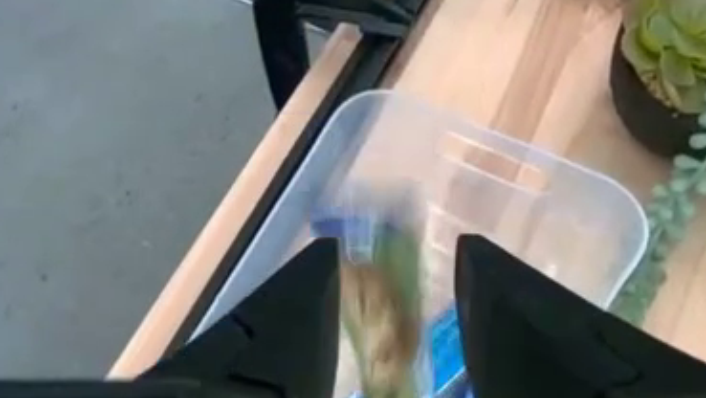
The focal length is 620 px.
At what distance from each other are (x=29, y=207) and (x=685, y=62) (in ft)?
4.275

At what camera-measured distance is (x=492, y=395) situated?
0.088m

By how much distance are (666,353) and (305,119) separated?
1.008ft

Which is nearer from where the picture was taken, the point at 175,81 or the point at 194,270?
the point at 194,270

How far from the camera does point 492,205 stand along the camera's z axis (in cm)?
33.9

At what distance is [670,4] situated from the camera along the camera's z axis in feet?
0.969

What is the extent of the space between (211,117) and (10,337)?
58.3cm

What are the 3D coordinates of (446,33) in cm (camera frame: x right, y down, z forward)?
(6.0, -10.6, 39.2)

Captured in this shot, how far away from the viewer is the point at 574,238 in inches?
12.91

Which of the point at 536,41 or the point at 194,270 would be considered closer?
the point at 194,270

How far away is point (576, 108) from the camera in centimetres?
36.3

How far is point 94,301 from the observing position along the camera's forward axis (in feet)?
3.907

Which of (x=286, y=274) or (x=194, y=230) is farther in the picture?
(x=194, y=230)

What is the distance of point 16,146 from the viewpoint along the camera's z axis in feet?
4.434

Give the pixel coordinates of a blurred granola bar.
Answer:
[387, 316]

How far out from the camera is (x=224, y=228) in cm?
33.4

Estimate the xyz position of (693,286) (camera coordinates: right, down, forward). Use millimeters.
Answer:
(172, 44, 316)

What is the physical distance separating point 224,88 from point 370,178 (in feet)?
3.625
